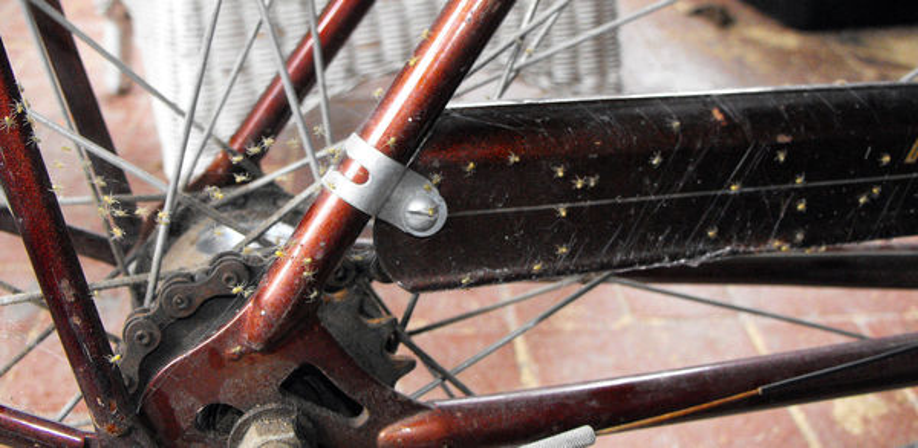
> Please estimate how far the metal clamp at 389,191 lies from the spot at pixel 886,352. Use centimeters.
22.3cm
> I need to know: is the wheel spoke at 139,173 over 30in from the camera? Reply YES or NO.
NO
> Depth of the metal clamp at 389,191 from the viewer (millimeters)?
382mm
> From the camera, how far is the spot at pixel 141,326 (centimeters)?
40.3cm
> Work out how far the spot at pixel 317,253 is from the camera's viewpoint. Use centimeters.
38.3cm
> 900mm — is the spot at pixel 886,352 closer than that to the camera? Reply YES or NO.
YES
